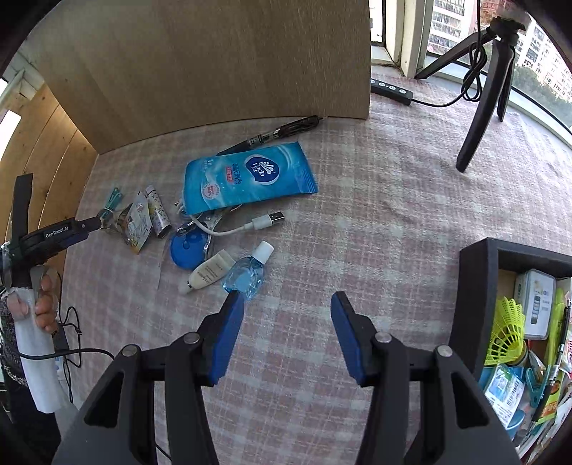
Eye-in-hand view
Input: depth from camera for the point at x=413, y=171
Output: The depth is 18.4cm.
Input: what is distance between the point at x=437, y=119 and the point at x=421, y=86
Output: 7.0cm or so.
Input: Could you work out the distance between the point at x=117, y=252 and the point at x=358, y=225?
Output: Looks like 31.1cm.
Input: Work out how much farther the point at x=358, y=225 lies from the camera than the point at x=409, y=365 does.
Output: About 12.7cm further away.
